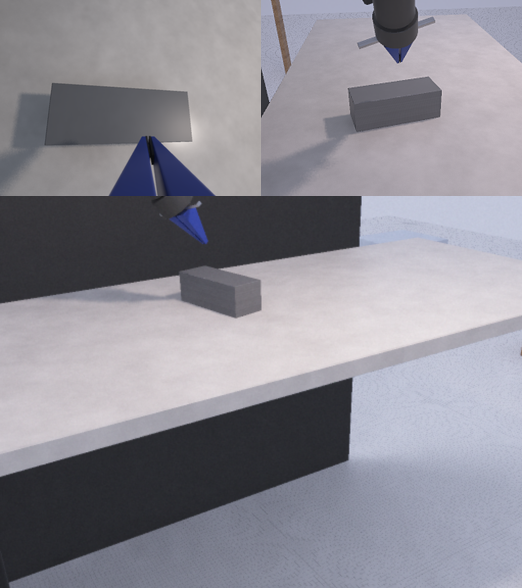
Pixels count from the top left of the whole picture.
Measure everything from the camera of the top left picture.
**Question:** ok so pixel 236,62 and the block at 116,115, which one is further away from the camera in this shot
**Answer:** Pixel 236,62

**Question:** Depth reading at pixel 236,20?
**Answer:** About 333 millimeters

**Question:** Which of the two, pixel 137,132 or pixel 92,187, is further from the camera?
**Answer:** Pixel 92,187

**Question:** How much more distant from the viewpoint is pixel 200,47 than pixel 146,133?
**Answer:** About 121 millimeters

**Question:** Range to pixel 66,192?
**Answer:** About 187 millimeters

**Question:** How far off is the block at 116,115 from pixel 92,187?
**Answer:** About 103 millimeters

